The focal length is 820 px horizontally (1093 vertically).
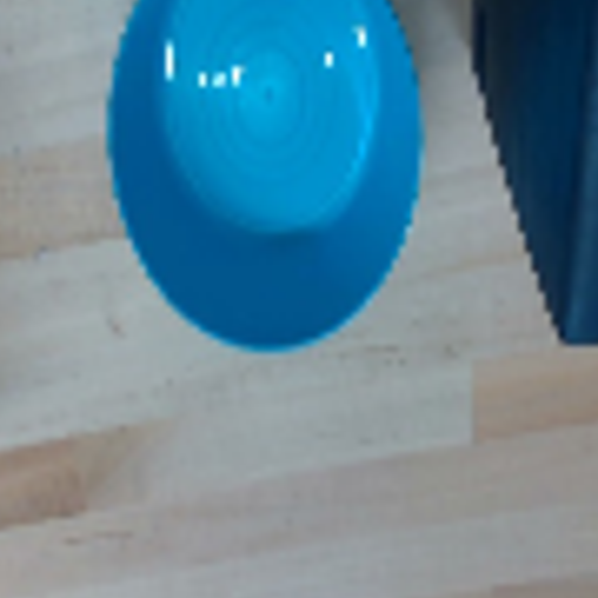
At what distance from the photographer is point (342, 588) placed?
423 millimetres

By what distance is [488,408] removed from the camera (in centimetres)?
38.3

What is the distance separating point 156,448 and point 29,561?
8.5 cm

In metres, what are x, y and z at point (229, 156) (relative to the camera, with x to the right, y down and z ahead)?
(-0.028, -0.044, 0.334)

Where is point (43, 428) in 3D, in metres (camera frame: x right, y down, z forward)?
(-0.119, 0.045, 0.385)

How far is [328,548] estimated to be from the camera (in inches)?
16.28

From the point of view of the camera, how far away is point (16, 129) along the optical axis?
332mm

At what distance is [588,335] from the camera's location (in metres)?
0.199

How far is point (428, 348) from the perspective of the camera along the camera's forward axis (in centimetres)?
37.1

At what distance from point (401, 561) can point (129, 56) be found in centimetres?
23.4

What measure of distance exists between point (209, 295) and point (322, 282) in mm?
45

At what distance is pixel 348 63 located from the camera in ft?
1.056

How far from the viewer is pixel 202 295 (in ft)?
1.053

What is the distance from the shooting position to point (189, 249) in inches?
12.82

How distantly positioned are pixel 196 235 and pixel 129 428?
3.66 inches

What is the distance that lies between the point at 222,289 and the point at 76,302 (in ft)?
0.249

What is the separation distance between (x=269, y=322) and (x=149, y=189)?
0.060 metres

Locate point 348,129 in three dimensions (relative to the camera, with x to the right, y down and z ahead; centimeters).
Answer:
(2.0, -5.1, 33.0)
